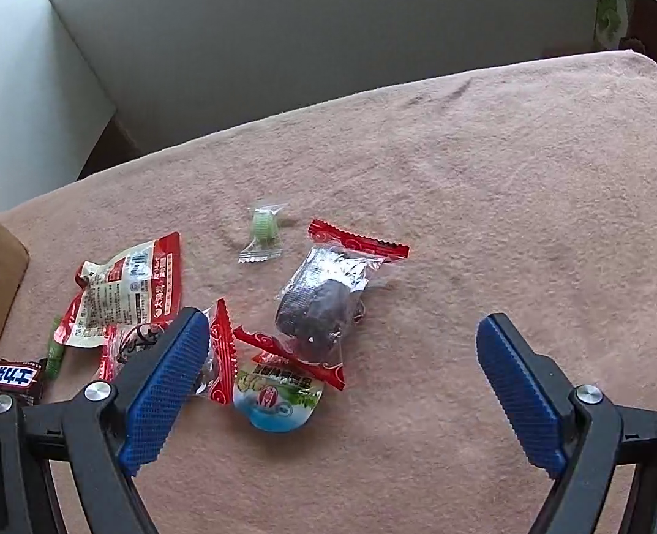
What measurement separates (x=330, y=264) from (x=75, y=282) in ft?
0.732

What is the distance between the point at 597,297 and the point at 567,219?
4.8cm

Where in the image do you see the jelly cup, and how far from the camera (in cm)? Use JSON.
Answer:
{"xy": [276, 402], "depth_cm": 15.4}

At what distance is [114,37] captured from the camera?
57.6 cm

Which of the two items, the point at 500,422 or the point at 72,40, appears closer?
the point at 500,422

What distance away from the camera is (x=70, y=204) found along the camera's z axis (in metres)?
0.316

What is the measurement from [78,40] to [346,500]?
2.925ft

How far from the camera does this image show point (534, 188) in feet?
0.617

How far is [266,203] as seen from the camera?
23.7 centimetres

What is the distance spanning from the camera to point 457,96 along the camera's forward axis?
0.792 ft

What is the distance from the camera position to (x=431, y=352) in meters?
0.163

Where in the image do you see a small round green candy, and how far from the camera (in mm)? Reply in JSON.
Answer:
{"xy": [263, 227], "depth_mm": 215}

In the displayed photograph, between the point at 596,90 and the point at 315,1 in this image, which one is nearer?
the point at 596,90

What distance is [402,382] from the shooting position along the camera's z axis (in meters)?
0.160

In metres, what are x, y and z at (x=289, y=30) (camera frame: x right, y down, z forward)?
(-0.077, -0.440, 0.606)

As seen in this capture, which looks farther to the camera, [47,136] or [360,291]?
[47,136]

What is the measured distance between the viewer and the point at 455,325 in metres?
0.166

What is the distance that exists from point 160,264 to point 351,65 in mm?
615

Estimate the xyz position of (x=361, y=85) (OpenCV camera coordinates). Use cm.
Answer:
(6.8, -37.3, 71.3)
